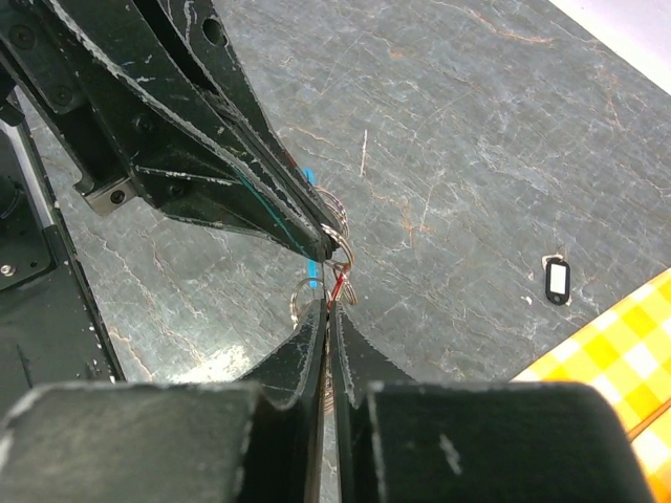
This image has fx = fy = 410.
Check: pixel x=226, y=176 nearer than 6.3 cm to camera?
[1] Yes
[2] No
2
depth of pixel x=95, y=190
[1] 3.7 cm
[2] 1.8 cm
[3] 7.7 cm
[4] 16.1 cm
4
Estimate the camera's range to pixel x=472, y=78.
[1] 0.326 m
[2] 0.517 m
2
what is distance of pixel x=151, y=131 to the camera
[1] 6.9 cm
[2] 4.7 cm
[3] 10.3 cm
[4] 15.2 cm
4
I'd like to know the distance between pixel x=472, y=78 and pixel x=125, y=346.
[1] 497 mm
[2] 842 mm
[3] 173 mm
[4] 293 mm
1
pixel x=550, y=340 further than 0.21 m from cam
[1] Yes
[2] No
1
